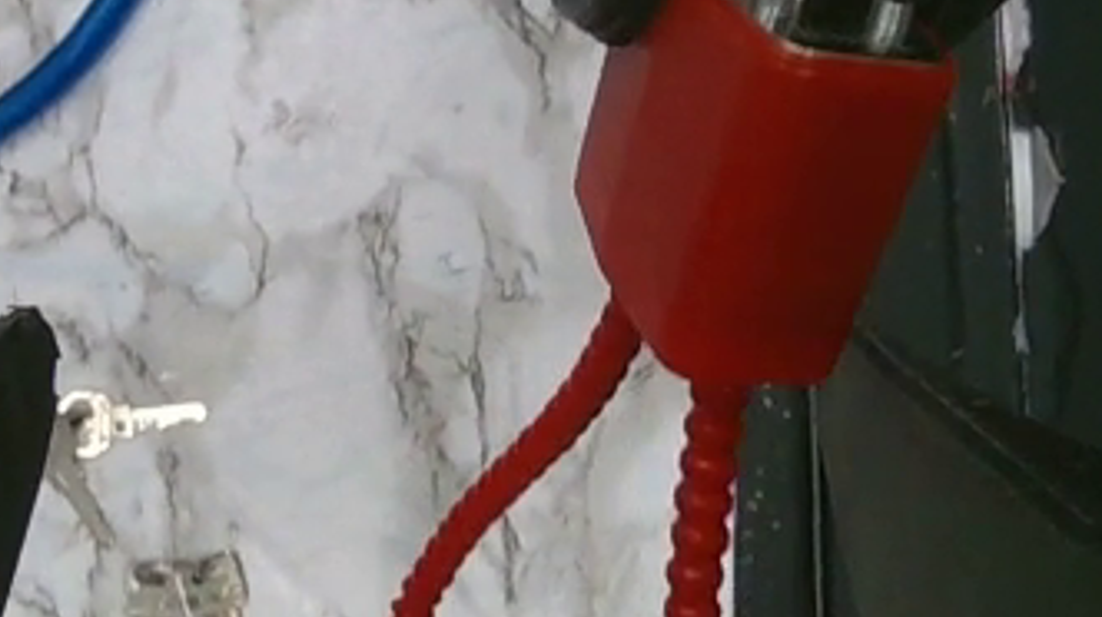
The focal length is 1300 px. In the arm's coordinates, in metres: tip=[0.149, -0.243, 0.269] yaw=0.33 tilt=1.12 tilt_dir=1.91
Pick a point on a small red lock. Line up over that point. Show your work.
Small red lock: pixel (751, 160)
Spot straight below the gripper: (484, 462)
Gap right in the picture ~ 0.027 m
Gap up in the picture ~ 0.008 m
Picture right, in the arm's axes = (cos(yaw), sin(yaw)) = (cos(0.33), sin(0.33)) = (0.946, 0.324)
Picture up, in the arm's axes = (-sin(yaw), cos(yaw)) = (-0.324, 0.946)
Move = gap right * picture right + gap up * picture up = 0.027 * (0.946, 0.324) + 0.008 * (-0.324, 0.946) = (0.023, 0.016) m
New position = tip + move = (0.149, -0.243) + (0.023, 0.016) = (0.172, -0.227) m
Length of the move = sqrt(0.023**2 + 0.016**2) = 0.028 m
Lined up already (within 0.02 m)? 0.028 >= 0.02, so no
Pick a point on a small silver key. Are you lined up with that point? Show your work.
Small silver key: pixel (220, 595)
Spot straight below the gripper: (484, 462)
Gap right in the picture ~ -0.078 m
Gap up in the picture ~ -0.039 m
Picture right, in the arm's axes = (cos(yaw), sin(yaw)) = (cos(0.33), sin(0.33)) = (0.946, 0.324)
Picture up, in the arm's axes = (-sin(yaw), cos(yaw)) = (-0.324, 0.946)
Move = gap right * picture right + gap up * picture up = -0.078 * (0.946, 0.324) + (-0.039) * (-0.324, 0.946) = (-0.061, -0.062) m
New position = tip + move = (0.149, -0.243) + (-0.061, -0.062) = (0.088, -0.305) m
Length of the move = sqrt((-0.061)**2 + (-0.062)**2) = 0.087 m
Lined up (within 0.02 m)? 0.087 >= 0.02, so no
